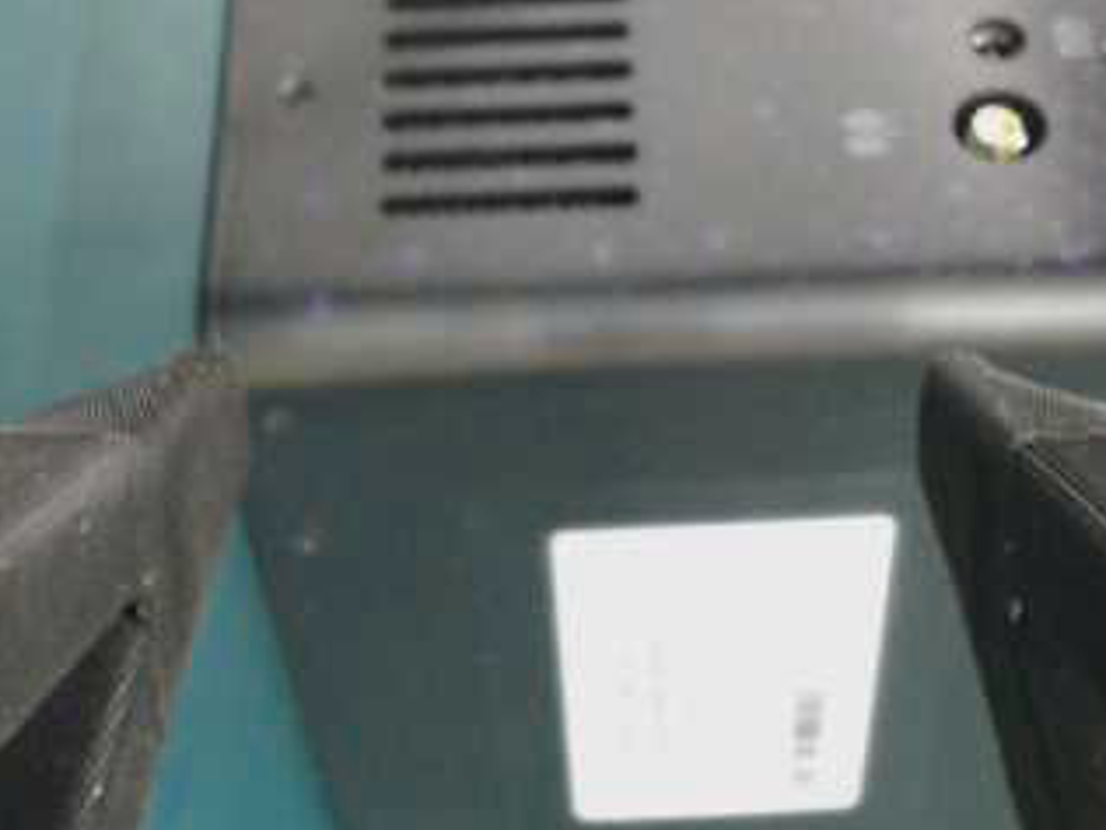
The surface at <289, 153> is 19.8 centimeters above the table.
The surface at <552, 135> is 19.9 centimeters above the table.
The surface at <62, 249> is 0.0 centimeters above the table.
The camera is 38.9 centimeters above the table.
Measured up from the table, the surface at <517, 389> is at 18.7 centimeters.
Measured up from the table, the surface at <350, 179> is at 19.8 centimeters.
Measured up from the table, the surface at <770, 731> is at 10.3 centimeters.
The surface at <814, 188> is 19.9 centimeters above the table.
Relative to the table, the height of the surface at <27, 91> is 0.0 centimeters.
